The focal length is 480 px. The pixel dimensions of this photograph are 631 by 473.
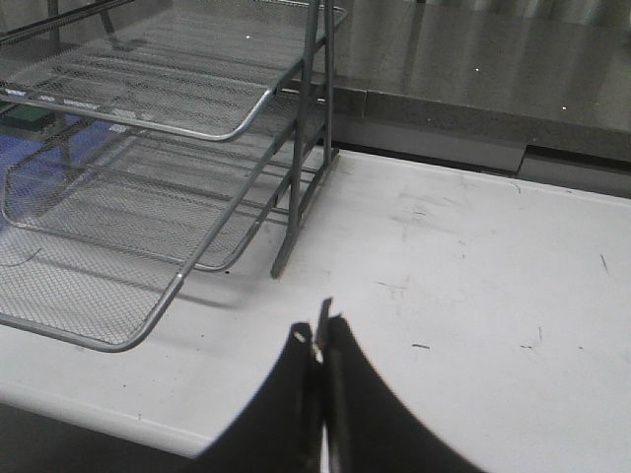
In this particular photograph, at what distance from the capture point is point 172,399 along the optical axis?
37.1 centimetres

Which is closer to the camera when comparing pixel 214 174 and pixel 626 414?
pixel 626 414

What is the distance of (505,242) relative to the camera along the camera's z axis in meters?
0.56

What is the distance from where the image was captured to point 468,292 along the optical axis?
0.49 meters

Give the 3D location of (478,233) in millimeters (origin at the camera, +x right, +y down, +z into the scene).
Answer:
(197, 9, 577)

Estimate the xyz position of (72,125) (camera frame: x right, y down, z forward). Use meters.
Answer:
(-0.285, -0.118, 0.581)

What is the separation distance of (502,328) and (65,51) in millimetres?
516

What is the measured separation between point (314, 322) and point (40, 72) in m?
0.35

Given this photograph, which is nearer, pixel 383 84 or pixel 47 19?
pixel 47 19

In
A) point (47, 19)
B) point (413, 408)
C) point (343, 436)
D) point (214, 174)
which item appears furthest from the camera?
point (214, 174)

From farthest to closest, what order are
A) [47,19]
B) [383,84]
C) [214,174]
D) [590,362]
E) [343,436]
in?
[383,84]
[214,174]
[47,19]
[590,362]
[343,436]

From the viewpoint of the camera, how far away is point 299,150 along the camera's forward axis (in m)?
0.48

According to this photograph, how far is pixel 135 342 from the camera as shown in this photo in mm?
301

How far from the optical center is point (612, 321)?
0.47 m

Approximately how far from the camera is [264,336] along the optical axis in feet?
1.40

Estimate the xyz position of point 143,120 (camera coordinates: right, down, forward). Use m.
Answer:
(-0.139, -0.086, 0.401)

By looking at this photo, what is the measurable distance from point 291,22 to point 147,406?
50.9cm

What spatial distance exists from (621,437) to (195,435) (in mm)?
321

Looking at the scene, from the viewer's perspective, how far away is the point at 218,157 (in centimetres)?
64.8

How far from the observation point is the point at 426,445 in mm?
66

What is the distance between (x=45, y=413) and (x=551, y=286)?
1.561 feet

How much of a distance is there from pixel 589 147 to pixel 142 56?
1.812ft
